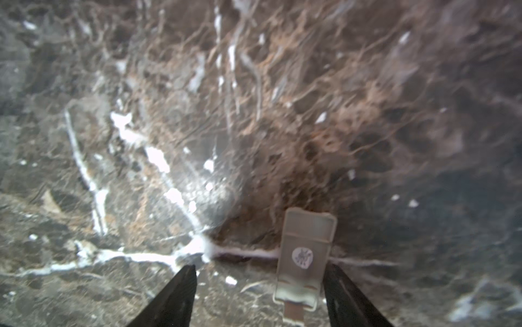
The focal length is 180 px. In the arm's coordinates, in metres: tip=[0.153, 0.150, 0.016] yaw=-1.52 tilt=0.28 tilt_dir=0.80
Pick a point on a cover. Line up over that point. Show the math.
Cover: pixel (305, 255)
Going straight down, the gripper lands at: (259, 262)
Offset right in the image ≈ 0.025 m
Offset up in the image ≈ 0.011 m
Image right, in the arm's axes = (cos(yaw), sin(yaw)) = (cos(-1.52), sin(-1.52)) = (0.051, -0.999)
Image up, in the arm's axes = (-sin(yaw), cos(yaw)) = (0.999, 0.051)
Move = offset right × image right + offset up × image up = 0.025 × (0.051, -0.999) + 0.011 × (0.999, 0.051) = (0.012, -0.024) m
Target = tip + move = (0.153, 0.150) + (0.012, -0.024) = (0.165, 0.126) m
Distance to move = √(0.012² + (-0.024)²) = 0.027 m
Lined up already (within 0.02 m)? 0.027 ≥ 0.02, so no
